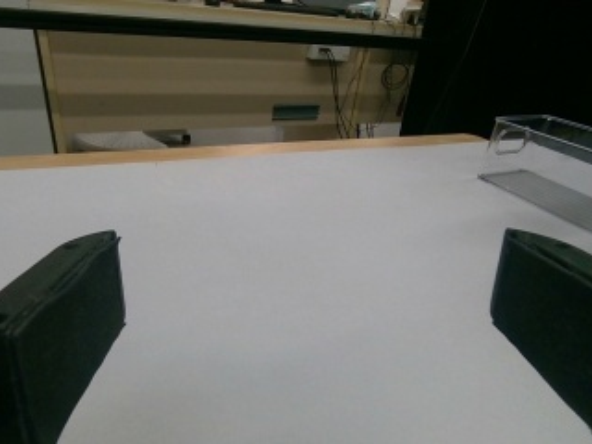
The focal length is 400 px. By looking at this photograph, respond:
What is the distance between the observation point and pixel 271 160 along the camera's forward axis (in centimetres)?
48.1

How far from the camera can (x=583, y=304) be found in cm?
7.8

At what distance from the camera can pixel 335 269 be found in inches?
11.73

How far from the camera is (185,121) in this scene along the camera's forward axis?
4.882ft

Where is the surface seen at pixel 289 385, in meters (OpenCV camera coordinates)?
(-0.004, 0.082, 0.202)

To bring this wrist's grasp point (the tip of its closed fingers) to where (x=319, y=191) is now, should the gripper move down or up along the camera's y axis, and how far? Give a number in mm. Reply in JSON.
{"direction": "up", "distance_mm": 39}

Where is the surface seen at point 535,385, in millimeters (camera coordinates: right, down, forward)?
(128, 88, 225)

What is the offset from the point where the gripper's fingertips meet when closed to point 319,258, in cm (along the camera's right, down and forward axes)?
(1.7, 2.0, 19.4)

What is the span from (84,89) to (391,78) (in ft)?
4.08

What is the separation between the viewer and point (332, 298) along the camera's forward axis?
267 millimetres

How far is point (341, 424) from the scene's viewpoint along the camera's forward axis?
7.37 inches

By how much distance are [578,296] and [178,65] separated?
1.48 metres

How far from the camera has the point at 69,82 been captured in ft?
4.09

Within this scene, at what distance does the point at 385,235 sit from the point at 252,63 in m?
1.30

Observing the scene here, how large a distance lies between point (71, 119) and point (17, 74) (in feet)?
0.67

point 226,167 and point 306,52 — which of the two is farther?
point 306,52

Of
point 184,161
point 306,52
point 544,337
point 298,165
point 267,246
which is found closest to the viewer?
point 544,337

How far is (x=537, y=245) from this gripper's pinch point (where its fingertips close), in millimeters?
57

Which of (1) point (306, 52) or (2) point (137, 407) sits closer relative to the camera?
(2) point (137, 407)

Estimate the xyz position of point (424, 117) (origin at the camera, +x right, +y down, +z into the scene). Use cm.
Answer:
(50.6, -41.4, 163.5)

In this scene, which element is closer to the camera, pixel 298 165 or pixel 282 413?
pixel 282 413

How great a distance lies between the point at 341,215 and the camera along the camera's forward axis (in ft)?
1.23

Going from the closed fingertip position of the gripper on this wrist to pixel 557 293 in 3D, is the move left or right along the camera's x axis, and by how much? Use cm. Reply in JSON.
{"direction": "right", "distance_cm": 5.1}

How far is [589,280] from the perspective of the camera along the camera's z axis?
7.8 centimetres

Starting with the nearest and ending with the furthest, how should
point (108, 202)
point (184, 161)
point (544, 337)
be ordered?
point (544, 337)
point (108, 202)
point (184, 161)

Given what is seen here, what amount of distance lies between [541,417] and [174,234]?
0.26 m

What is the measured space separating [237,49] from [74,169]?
1186 millimetres
